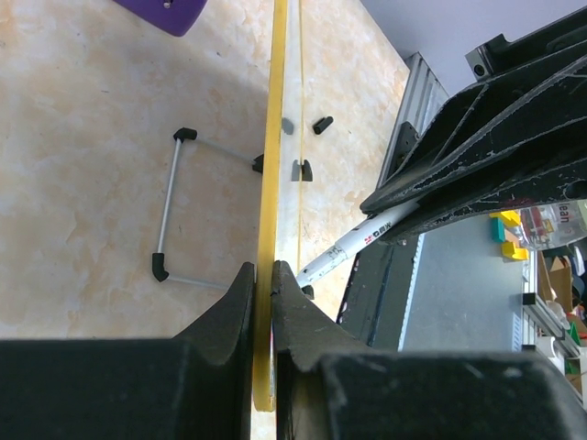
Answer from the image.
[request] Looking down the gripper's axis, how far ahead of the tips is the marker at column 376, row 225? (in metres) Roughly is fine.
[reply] 0.03
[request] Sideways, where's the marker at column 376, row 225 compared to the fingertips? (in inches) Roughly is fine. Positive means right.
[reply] 2
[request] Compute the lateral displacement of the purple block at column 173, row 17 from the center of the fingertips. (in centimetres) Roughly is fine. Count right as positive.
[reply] -10
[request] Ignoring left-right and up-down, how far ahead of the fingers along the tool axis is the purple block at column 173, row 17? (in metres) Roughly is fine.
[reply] 0.34
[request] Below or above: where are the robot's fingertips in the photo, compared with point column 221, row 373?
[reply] above
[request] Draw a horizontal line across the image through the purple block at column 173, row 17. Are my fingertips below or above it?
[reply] below
